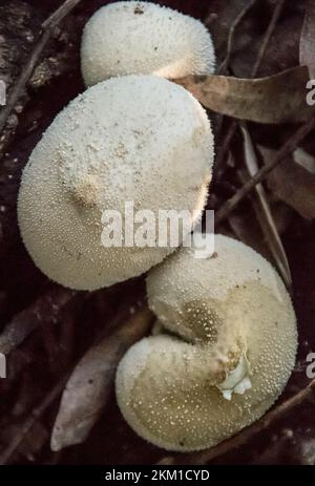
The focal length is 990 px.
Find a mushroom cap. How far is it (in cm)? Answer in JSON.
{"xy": [112, 174], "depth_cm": 17.9}
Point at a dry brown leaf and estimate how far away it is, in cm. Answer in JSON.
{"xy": [266, 212], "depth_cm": 20.0}
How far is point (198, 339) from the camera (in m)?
0.190
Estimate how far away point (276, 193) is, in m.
0.201
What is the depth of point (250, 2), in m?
0.206
